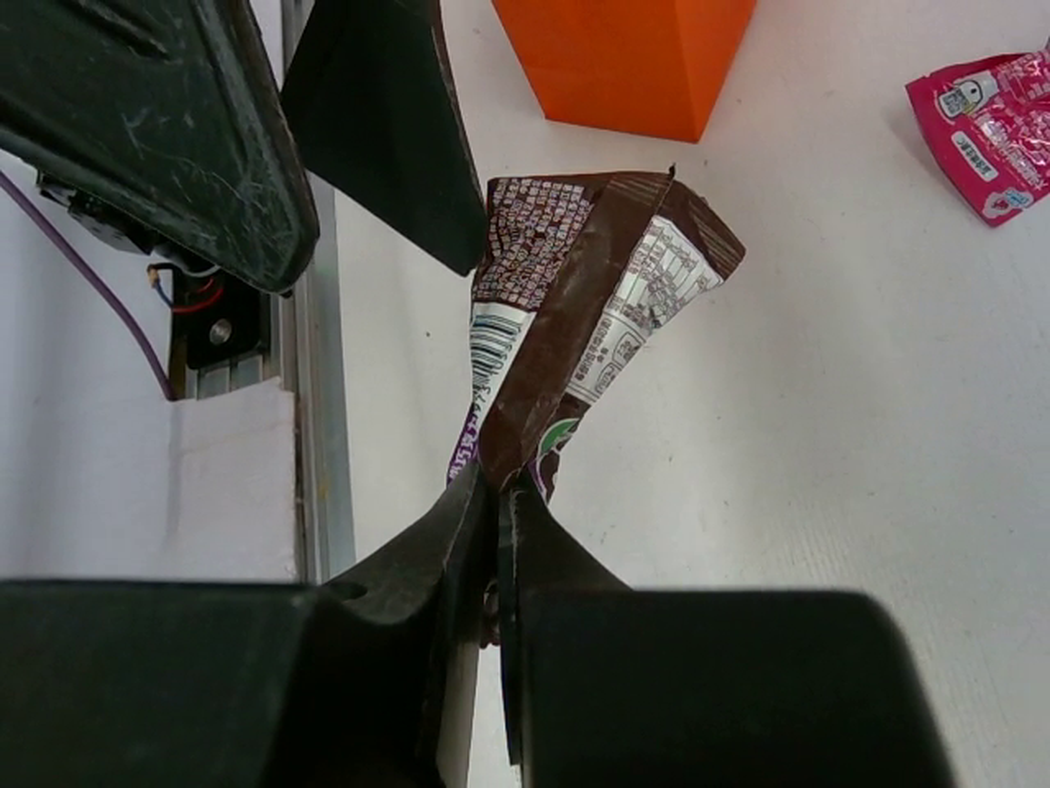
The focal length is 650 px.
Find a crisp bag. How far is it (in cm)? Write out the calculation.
Pixel: (981, 110)
Edge pixels: (976, 61), (1010, 218)
Apparent size = sqrt((1010 - 976)^2 + (218 - 61)^2) = 161 px
Physical size: about 8.6 cm
Distance = focal length * physical size / apparent size = 650 * 8.6 / 161 = 34.7 cm
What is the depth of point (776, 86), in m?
0.397
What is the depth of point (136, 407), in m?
0.504
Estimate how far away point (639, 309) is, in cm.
13.8
